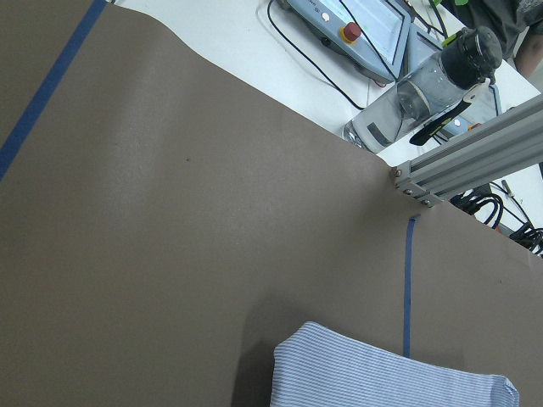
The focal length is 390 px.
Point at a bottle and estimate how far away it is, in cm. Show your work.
Location: (445, 76)
Edges: (410, 73), (437, 114)
Size in pixels = √((437 − 410)² + (114 − 73)²) = 49 px
Actual size ≈ 6.6 cm
Depth = focal length × actual size / size in pixels = 390 × 6.6 / 49 = 52.5 cm
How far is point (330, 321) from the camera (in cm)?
37.3
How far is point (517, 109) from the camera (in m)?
0.373
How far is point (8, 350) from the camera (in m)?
0.238
